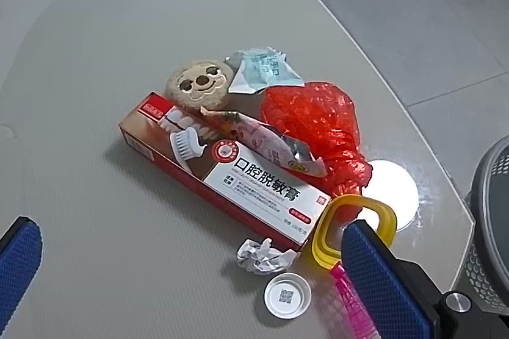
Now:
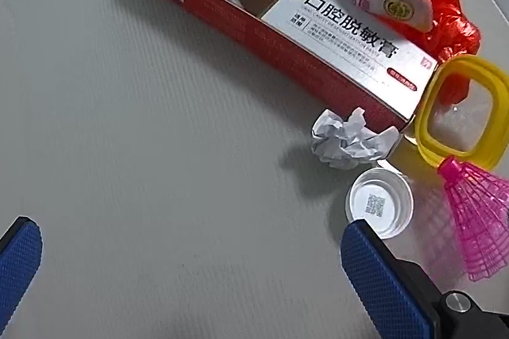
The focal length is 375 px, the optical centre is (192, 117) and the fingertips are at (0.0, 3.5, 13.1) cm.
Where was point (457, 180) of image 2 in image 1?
[344, 277]
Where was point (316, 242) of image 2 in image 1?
[243, 322]
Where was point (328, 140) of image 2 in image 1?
[248, 259]
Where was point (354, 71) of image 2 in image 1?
[265, 215]
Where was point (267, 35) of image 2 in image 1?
[208, 191]
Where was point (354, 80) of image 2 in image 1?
[264, 221]
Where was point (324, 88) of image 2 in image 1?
[248, 222]
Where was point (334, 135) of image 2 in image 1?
[250, 256]
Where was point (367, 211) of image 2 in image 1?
[280, 300]
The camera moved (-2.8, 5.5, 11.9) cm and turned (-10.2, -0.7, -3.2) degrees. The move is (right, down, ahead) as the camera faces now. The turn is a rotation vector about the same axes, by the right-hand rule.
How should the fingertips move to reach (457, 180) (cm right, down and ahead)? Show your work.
Same point in image 1: (344, 277)
Lens distortion: too large to triangulate
Depth ≈ 17.2 cm
Right of the camera ≈ 15.1 cm
Down from the camera ≈ 3.6 cm
Offset = (right, down, depth) − fingertips = (15.1, 3.6, 17.2) − (0.0, 3.5, 13.1) = (15.1, 0.1, 4.1) cm
Between the fingers? no
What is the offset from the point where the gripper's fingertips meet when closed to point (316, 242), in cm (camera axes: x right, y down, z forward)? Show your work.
Same point in image 1: (243, 322)
Lens distortion: large, but it has little effect on this depth
With the camera's turn undone = (243, 322) rotated by (10.2, 0.7, 3.2) degrees = (235, 245)
Parallax in x = 235 − 316 = -81 px
Pixels from centre = 235 − 192 = 43 px
Depth = (focal length × move right − pixels from centre × move ahead) / parallax = (375 × (-2.8) − 43 × 11.9) / (-81) = (-1050 − 511.7) / (-81) = -1561.7 / (-81) = 19.3 cm
Right of the camera ≈ 6.9 cm
Down from the camera ≈ 7.0 cm
Offset = (right, down, depth) − fingertips = (6.9, 7.0, 19.3) − (0.0, 3.5, 13.1) = (6.9, 3.5, 6.2) cm
Between the fingers? no
